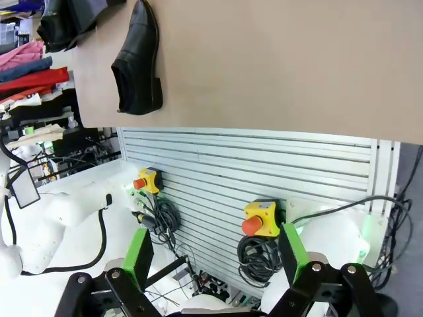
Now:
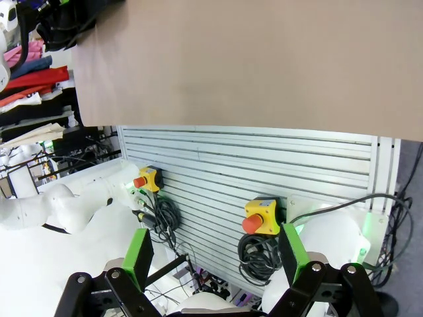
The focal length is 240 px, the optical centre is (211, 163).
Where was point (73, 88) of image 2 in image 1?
[73, 89]
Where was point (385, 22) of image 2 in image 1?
[385, 25]
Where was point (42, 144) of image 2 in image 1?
[42, 145]
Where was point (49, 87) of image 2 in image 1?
[49, 88]
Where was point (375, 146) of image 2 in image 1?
[374, 149]
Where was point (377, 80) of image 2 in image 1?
[376, 83]
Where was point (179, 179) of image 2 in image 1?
[179, 181]
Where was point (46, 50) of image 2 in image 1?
[46, 51]
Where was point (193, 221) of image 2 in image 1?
[192, 223]
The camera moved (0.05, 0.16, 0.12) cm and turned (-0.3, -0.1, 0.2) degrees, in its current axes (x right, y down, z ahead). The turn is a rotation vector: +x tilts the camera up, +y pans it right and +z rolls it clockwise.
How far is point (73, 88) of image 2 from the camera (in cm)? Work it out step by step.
Same point in image 1: (73, 89)
Lens distortion: too large to triangulate
Estimated depth ≈ 184.7 cm
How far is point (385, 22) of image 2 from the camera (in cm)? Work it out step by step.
Same point in image 1: (385, 25)
Lens distortion: too large to triangulate
Estimated depth ≈ 20.3 cm
